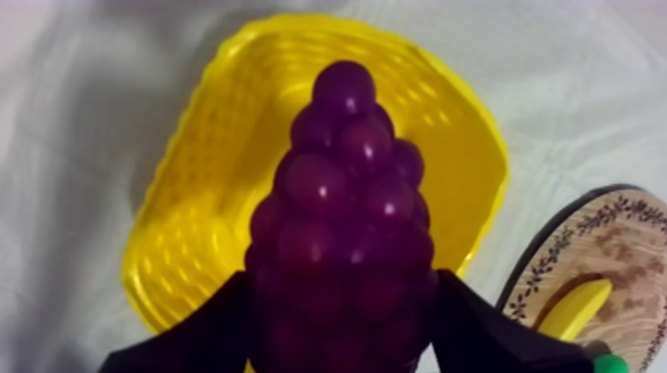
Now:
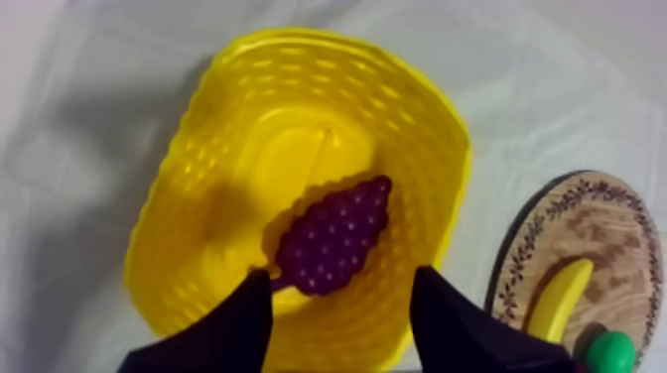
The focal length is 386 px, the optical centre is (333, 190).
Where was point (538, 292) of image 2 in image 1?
[550, 305]
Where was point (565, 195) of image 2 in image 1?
[600, 211]
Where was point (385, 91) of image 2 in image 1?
[422, 87]
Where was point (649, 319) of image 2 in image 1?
[652, 346]
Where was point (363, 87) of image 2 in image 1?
[399, 78]
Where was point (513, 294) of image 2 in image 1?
[525, 304]
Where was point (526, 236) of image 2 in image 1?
[551, 249]
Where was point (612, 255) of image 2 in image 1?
[634, 277]
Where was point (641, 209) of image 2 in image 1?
out of view
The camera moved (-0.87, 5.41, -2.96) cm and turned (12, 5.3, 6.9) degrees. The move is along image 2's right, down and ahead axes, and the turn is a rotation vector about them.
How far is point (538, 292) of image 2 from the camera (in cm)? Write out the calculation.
Match in image 1: (550, 305)
Lens distortion: too large to triangulate
Depth ≈ 36.4 cm
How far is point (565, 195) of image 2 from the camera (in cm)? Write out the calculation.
Match in image 1: (600, 211)
Lens distortion: too large to triangulate
Depth ≈ 37.0 cm
